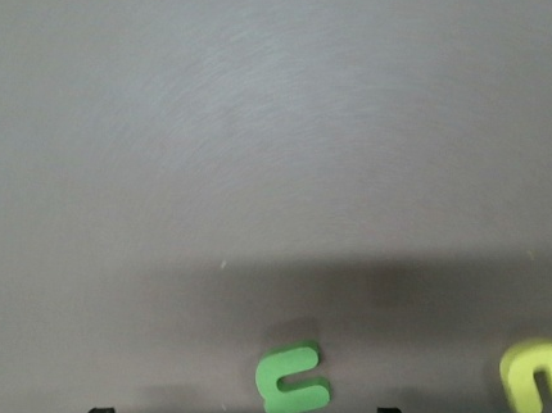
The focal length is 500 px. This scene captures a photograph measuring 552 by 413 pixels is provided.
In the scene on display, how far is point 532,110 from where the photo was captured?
0.550 feet

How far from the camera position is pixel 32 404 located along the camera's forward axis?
189 millimetres

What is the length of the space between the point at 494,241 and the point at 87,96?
6.01 inches

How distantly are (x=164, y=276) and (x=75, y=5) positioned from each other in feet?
0.333

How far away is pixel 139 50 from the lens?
0.179 m

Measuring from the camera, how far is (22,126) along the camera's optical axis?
184 millimetres

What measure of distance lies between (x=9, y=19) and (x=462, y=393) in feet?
0.694

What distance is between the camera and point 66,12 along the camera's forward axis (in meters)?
0.180

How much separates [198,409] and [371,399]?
6.5cm

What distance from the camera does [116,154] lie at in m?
0.181

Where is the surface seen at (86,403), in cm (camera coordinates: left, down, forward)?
(7.3, 7.6, 18.7)

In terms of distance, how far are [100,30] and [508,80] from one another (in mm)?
142

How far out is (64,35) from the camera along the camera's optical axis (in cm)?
18.1

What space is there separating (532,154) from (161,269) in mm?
136

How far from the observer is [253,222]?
178mm

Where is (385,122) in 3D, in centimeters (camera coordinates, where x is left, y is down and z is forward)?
(-3.8, -2.9, 17.2)

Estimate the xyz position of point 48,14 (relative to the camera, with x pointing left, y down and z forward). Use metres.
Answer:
(0.081, -0.068, 0.181)

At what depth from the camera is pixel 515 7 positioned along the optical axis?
0.547 ft
